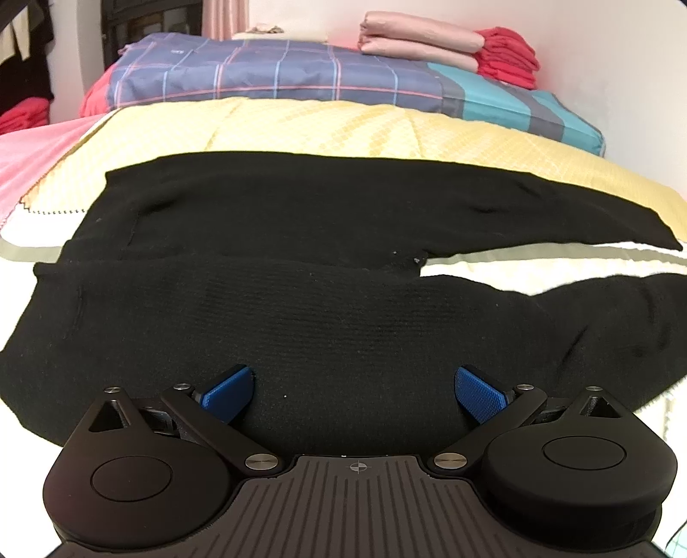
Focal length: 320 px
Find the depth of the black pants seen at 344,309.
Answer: 0.150m or so.
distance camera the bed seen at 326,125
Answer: Its depth is about 0.351m.
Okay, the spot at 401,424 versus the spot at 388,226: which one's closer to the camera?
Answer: The spot at 401,424, by the look of it.
